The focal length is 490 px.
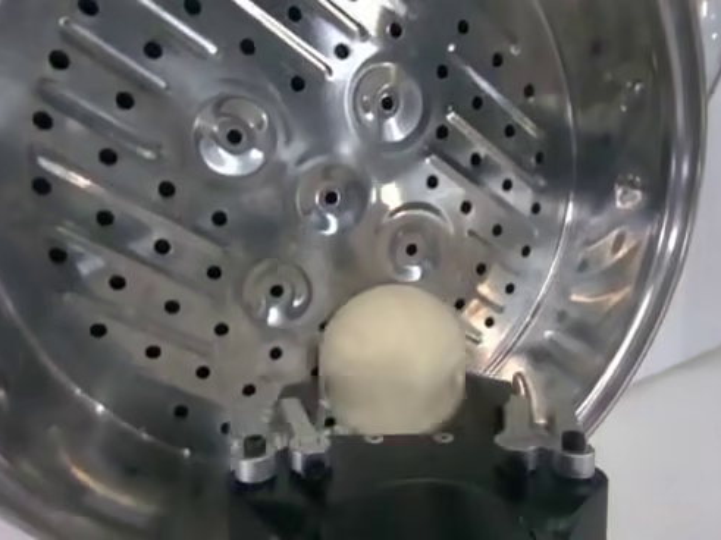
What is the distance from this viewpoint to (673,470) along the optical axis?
0.44 metres

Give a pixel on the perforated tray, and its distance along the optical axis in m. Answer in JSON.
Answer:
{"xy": [166, 191], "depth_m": 0.210}

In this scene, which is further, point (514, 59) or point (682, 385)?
point (682, 385)

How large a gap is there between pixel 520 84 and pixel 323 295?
0.15 meters

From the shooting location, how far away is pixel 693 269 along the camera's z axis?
53.0 centimetres

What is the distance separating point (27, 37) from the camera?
17.8 cm

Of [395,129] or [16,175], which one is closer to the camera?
[16,175]

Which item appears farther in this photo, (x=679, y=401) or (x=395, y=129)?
(x=679, y=401)

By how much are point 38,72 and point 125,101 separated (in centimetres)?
2.9

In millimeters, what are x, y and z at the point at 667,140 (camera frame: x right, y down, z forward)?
(136, -57, 209)

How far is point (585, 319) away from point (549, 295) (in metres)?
0.03

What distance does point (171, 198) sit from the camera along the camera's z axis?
20.7 centimetres

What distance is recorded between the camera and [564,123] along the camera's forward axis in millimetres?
259

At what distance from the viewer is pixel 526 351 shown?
27.7 cm

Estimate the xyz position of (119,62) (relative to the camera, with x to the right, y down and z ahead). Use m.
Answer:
(-0.093, -0.080, 0.190)

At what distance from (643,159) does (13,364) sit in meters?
0.28

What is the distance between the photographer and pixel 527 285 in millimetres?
278

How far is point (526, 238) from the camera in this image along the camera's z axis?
27.2cm
